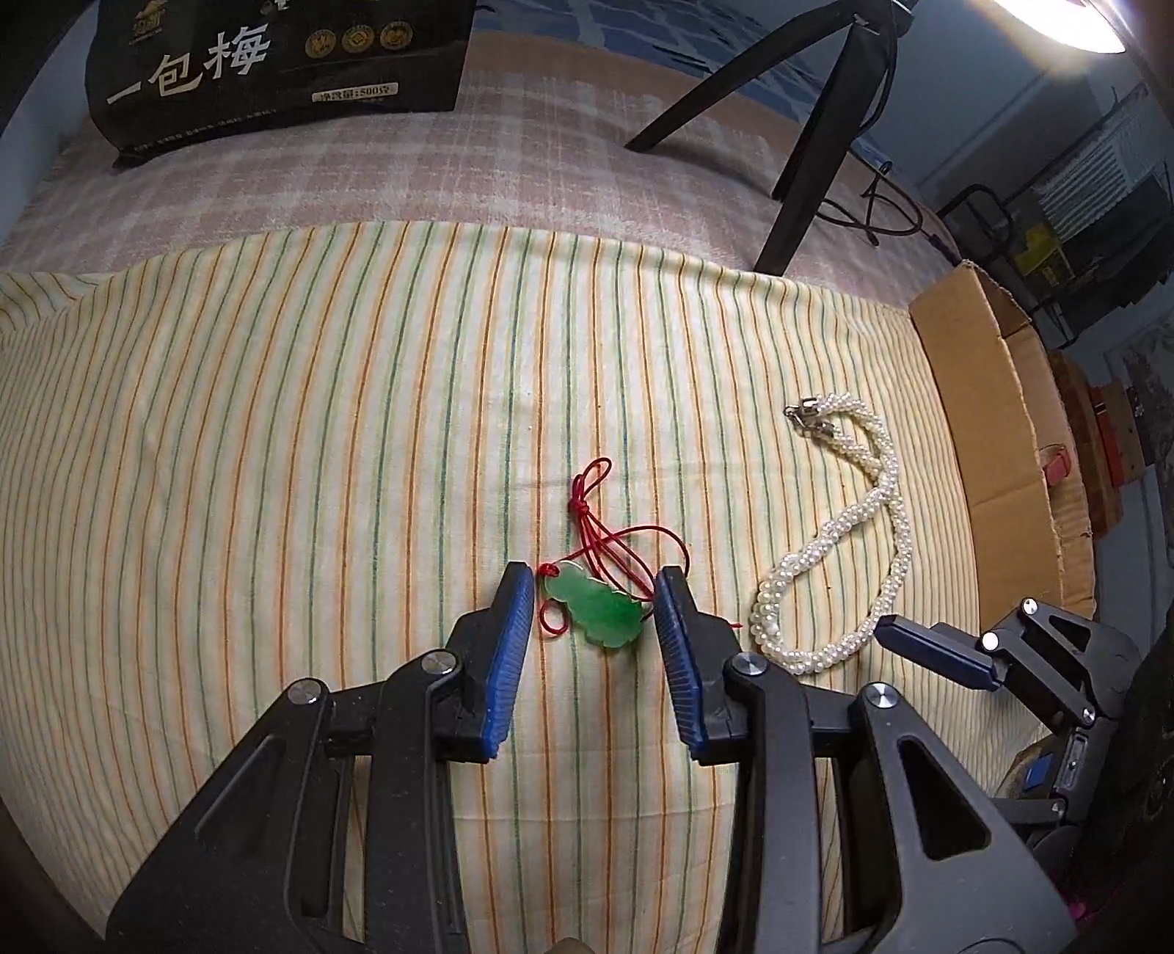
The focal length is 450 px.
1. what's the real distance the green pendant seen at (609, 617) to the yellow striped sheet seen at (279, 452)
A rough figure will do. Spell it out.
eleven centimetres
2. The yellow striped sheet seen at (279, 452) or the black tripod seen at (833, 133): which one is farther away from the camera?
the black tripod
